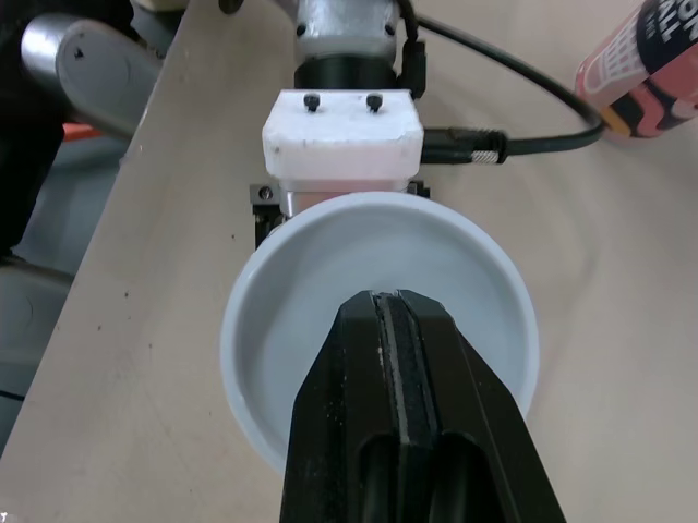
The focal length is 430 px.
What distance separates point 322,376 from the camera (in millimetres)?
67

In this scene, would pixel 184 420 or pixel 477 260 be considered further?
pixel 184 420

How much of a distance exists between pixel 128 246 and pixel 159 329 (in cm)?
4.7

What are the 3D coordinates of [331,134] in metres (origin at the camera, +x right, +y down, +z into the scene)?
(-0.005, -0.034, 0.112)

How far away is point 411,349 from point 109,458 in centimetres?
21.5

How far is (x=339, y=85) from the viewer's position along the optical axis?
0.557ft

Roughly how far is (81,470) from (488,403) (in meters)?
0.233

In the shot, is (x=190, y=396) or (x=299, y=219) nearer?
(x=299, y=219)

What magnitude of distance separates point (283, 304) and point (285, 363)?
0.044ft

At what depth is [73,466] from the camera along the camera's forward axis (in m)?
0.212

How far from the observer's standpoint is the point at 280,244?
9.6 centimetres

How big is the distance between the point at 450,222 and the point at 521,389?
0.039 meters

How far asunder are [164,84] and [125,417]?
7.04 inches

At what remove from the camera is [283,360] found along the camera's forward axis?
3.81 inches

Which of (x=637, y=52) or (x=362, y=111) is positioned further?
(x=637, y=52)

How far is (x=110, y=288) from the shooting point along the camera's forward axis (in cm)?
22.1

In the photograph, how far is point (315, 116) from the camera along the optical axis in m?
0.122

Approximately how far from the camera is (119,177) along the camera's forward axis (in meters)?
0.225

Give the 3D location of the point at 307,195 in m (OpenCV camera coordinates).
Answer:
(-0.011, -0.017, 0.110)

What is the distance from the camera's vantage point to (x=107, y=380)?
0.217 m

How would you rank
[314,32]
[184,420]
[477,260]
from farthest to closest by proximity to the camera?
1. [184,420]
2. [314,32]
3. [477,260]

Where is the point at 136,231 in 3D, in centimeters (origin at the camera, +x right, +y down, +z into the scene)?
(-11.4, -1.6, 22.5)

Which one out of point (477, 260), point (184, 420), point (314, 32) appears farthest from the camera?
point (184, 420)
